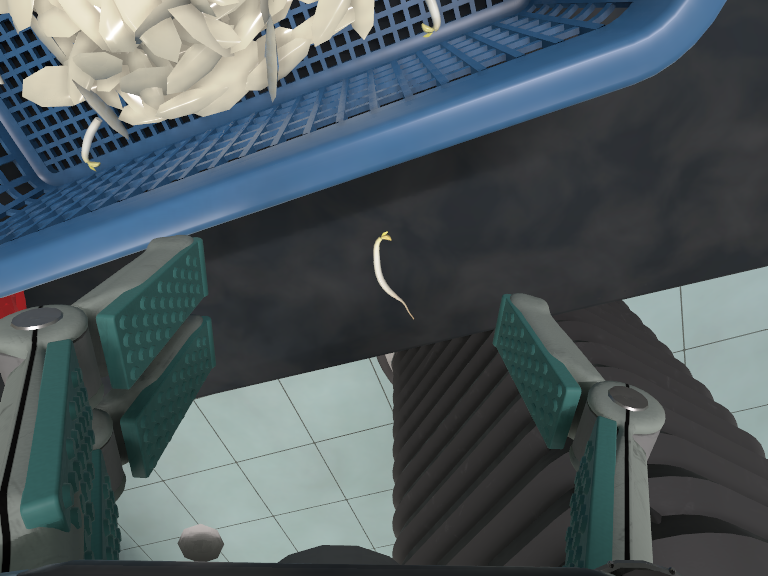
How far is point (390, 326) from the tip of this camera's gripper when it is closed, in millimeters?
184

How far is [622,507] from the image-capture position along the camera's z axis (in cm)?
7.1

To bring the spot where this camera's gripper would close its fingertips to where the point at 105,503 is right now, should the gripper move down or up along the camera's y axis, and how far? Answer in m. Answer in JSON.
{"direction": "down", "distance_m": 0.028}

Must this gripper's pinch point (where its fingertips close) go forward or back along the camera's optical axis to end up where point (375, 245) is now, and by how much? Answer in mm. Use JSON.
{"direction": "forward", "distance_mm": 152}

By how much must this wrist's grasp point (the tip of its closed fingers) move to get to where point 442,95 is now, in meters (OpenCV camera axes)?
(0.028, -0.076, 0.017)

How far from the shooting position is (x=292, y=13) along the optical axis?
22.8 centimetres

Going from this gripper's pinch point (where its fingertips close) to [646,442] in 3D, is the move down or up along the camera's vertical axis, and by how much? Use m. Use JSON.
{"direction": "down", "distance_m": 0.019}

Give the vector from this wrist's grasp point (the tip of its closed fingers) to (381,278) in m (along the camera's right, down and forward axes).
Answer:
(0.007, -0.018, 0.162)

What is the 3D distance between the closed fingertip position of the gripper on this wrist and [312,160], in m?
0.060

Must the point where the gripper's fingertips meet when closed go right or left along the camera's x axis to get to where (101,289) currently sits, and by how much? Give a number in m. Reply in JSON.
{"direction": "left", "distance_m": 0.052}

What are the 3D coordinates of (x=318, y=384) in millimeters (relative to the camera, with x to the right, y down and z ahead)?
(-188, 277, 1285)

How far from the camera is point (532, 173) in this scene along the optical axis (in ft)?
0.871

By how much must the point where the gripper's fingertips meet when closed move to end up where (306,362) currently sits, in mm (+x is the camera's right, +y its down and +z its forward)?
(-49, 43, 199)

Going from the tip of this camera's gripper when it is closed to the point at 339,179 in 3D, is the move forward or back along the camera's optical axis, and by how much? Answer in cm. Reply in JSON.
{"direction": "forward", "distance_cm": 2.2}

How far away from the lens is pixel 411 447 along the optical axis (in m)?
0.655

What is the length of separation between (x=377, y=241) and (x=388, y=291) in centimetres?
3.6

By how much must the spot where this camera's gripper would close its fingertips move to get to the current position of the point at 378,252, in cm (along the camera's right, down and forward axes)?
(0.5, -3.5, 15.4)

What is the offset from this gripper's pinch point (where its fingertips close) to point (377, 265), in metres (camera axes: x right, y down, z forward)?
(0.004, -0.027, 0.157)
